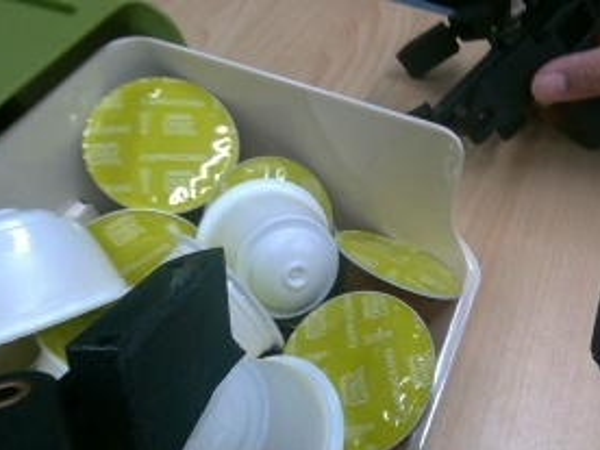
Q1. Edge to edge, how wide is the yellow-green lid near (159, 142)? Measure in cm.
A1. 5.3cm

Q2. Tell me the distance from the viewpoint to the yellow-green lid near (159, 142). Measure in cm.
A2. 17.1cm

